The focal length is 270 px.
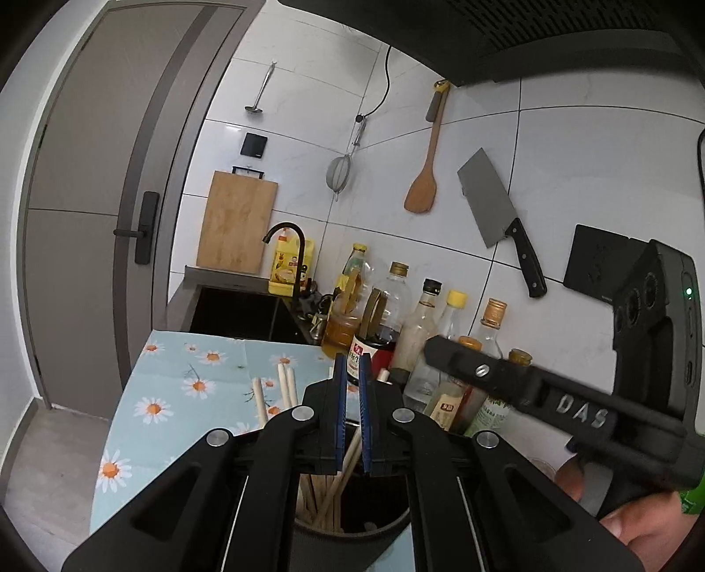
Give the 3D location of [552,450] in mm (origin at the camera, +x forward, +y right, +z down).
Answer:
(255, 276, 218)

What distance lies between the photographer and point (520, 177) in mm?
362

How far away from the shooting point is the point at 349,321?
1.962ft

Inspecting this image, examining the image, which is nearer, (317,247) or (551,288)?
(551,288)

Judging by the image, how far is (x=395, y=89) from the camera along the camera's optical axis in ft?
2.440

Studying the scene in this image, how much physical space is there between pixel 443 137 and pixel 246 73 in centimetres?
83.6

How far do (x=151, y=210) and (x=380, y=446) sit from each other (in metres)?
1.106

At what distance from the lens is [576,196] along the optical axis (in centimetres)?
27.3

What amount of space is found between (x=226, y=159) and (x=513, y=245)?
3.172 feet

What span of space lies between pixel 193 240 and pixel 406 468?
1.065 metres

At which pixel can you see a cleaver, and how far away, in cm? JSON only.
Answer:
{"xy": [493, 206], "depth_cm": 40.0}

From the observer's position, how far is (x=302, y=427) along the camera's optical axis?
7.4cm

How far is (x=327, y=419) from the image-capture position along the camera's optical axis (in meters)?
0.080

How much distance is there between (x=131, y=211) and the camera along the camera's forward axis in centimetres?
74.9

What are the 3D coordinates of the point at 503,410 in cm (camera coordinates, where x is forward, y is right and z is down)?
(30.3, 20.1, 15.7)

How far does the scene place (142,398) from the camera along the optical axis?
294 millimetres

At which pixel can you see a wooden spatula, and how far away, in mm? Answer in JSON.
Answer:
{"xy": [422, 185], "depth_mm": 572}

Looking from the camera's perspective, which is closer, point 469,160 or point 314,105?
point 469,160

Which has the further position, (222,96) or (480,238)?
(222,96)

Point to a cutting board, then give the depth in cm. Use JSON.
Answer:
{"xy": [235, 222], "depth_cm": 92.1}

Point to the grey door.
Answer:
(102,185)
